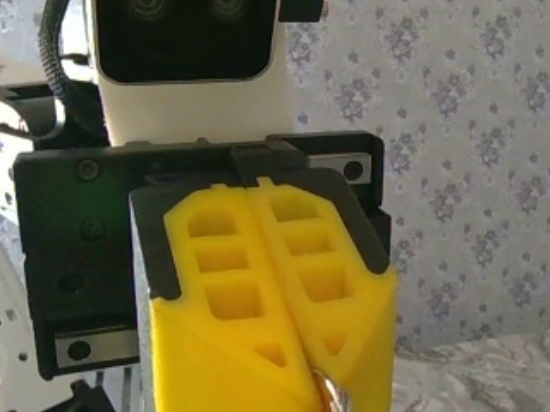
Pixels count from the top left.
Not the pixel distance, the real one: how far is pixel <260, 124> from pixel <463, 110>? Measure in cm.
63.1cm
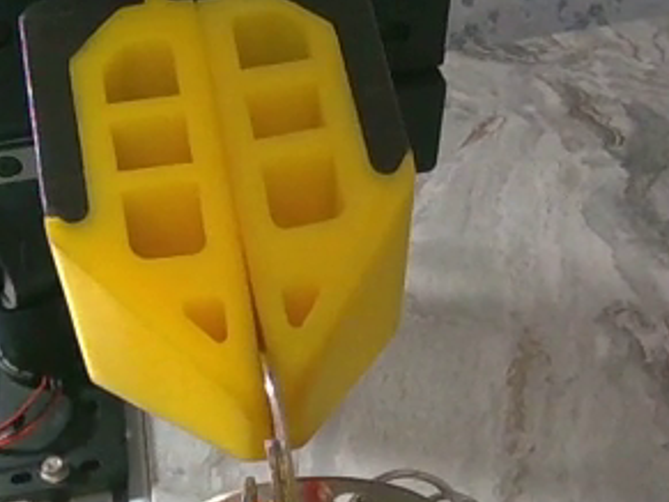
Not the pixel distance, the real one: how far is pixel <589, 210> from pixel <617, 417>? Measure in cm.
16.3cm
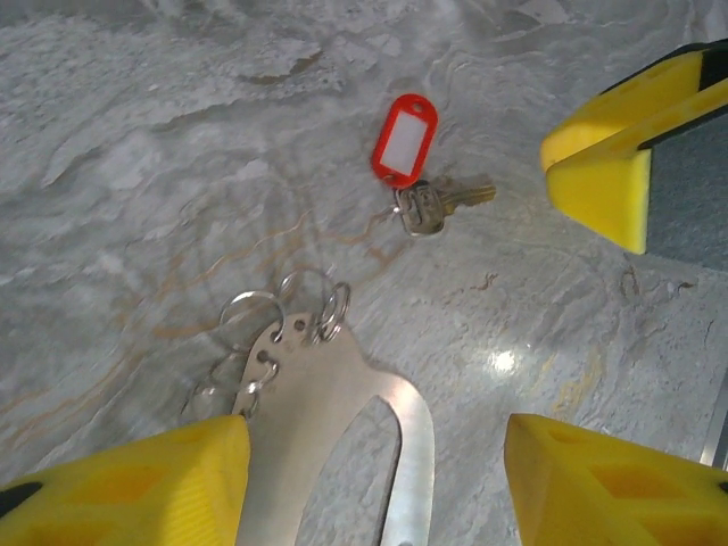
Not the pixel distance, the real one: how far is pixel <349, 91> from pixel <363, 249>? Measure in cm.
7.1cm
